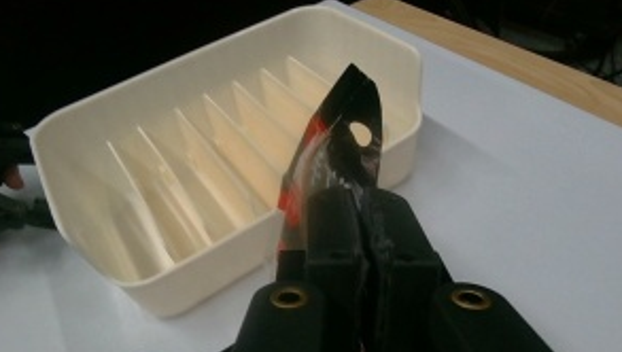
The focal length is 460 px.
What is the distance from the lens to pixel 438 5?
59.98 inches

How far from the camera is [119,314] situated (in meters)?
0.29

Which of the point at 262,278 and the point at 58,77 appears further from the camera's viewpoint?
the point at 58,77

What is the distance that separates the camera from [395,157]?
0.31 meters

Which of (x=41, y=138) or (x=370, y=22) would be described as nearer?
(x=41, y=138)

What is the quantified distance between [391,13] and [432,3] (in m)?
1.04

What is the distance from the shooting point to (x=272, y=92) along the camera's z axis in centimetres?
36.9

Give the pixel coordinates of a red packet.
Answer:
(332, 160)

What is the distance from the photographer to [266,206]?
1.093 feet

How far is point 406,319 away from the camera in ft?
0.26

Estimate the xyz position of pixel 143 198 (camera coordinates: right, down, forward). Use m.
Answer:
(-0.130, 0.018, 0.355)

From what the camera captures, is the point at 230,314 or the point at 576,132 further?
the point at 576,132

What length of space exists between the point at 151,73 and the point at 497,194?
257 mm

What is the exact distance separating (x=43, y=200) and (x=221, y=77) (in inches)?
6.15

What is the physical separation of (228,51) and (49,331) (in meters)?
0.23

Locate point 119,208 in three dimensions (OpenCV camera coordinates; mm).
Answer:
(-148, 26, 352)

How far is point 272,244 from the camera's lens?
0.946 feet

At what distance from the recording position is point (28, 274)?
12.90 inches
